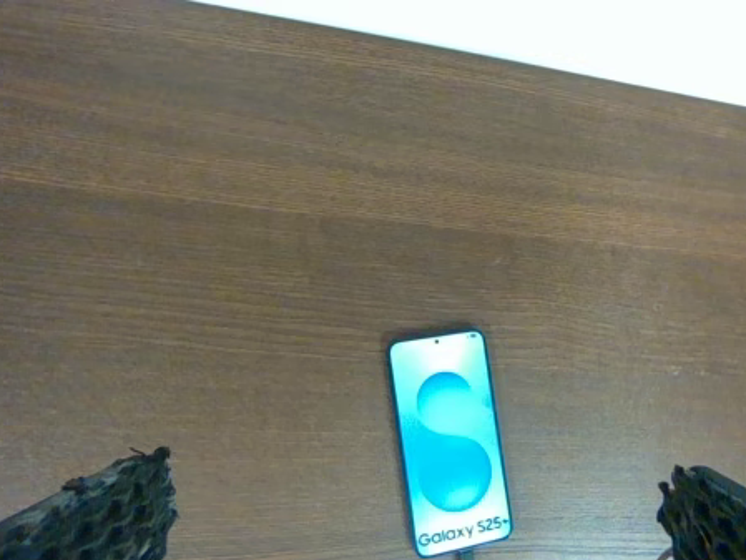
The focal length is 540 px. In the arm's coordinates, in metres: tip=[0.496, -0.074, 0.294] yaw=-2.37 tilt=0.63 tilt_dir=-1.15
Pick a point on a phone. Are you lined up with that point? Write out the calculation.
Phone: pixel (437, 364)
Spot straight below the gripper: (323, 400)
Gap right in the image ≈ 0.082 m
Gap up in the image ≈ 0.027 m
Image right, in the arm's axes = (cos(yaw), sin(yaw)) = (cos(-2.37), sin(-2.37)) = (-0.717, -0.697)
Image up, in the arm's axes = (-sin(yaw), cos(yaw)) = (0.697, -0.717)
Move = gap right × image right + gap up × image up = 0.082 × (-0.717, -0.697) + 0.027 × (0.697, -0.717) = (-0.040, -0.077) m
New position = tip + move = (0.496, -0.074) + (-0.040, -0.077) = (0.456, -0.151) m
Distance to move = √((-0.040)² + (-0.077)²) = 0.087 m
Lined up (within 0.02 m)? 0.087 ≥ 0.02, so no
